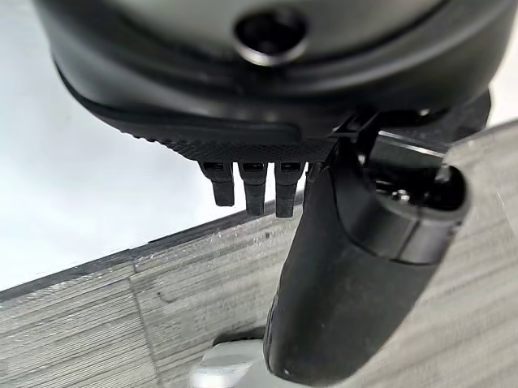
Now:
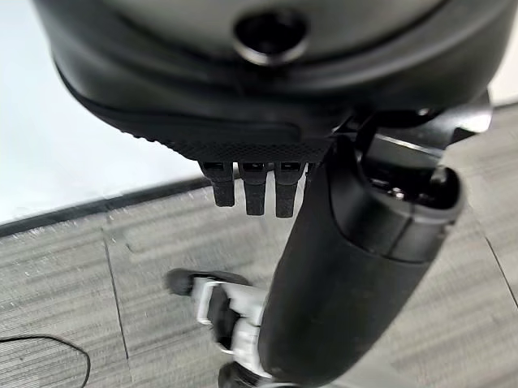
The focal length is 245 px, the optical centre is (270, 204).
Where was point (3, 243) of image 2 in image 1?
[23, 303]
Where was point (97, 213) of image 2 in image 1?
[122, 263]
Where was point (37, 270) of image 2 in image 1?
[65, 330]
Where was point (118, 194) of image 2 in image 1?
[142, 243]
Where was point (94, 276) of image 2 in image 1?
[127, 332]
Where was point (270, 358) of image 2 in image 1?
on the gripper
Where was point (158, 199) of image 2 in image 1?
[187, 243]
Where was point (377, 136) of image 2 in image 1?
on the gripper
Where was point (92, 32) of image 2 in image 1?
on the gripper
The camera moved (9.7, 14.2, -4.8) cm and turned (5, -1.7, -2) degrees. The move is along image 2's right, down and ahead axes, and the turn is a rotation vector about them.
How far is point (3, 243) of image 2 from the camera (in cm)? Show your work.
Same point in image 1: (23, 303)
Lens distortion: small
Without the rotation = (23, 303) rotated by (-5, 1.7, 2) degrees = (25, 317)
Disparity in y = 317 - 243 = 74 px
Pixels from centre = 317 - 204 = 113 px
Depth = (focal length · move down - pixels from centre · move ahead) / disparity = (245 · 14.2 - 113 · (-4.8)) / 74 = (3479 - (-542.4)) / 74 = 4021.4 / 74 = 54.3 cm
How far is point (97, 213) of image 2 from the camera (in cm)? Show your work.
Same point in image 1: (122, 263)
Lens distortion: small
Without the rotation = (122, 263) rotated by (-5, 1.7, 2) degrees = (126, 280)
Disparity in y = 280 - 213 = 67 px
Pixels from centre = 280 - 204 = 76 px
Depth = (focal length · move down - pixels from centre · move ahead) / disparity = (245 · 14.2 - 76 · (-4.8)) / 67 = (3479 - (-364.8)) / 67 = 3843.8 / 67 = 57.4 cm
